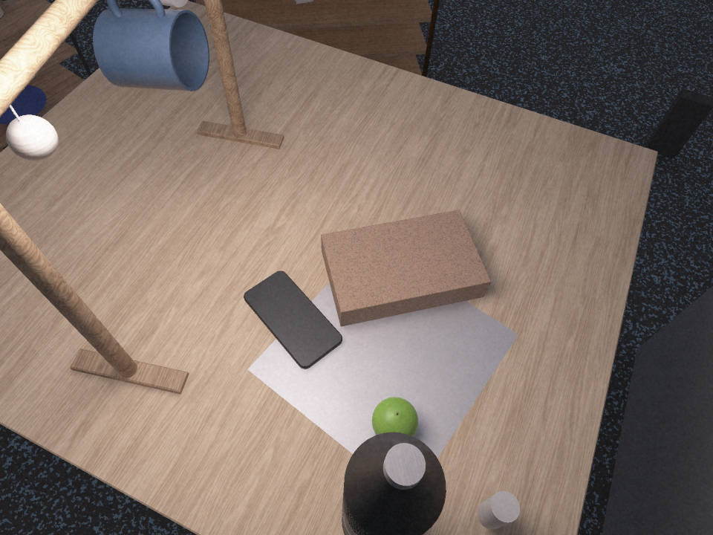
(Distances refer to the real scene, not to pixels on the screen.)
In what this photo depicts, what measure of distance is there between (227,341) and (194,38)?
410mm

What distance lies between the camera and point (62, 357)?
2.446 feet

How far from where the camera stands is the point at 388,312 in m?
0.783

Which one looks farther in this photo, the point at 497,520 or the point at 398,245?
the point at 398,245

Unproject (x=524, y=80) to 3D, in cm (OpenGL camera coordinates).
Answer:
(69.3, 77.0, -216.4)

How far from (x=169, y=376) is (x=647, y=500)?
3.351ft

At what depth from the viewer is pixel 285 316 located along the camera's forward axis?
2.568 ft

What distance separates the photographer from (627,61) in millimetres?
2255

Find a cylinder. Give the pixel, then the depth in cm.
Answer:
[498,510], 59.3 cm

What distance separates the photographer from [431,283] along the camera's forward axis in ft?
2.544

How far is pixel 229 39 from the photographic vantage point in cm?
114.9

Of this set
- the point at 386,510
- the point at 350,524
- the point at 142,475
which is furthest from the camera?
the point at 142,475

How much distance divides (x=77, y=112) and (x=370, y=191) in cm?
59.2

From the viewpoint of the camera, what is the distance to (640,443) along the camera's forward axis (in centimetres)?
125.7

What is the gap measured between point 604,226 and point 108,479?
849mm

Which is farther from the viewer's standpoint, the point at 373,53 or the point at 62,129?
the point at 373,53

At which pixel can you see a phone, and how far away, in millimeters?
(292, 319), 780 millimeters

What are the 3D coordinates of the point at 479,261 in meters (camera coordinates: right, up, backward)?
(0.187, 0.010, -0.799)

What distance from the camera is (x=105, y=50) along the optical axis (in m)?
0.604
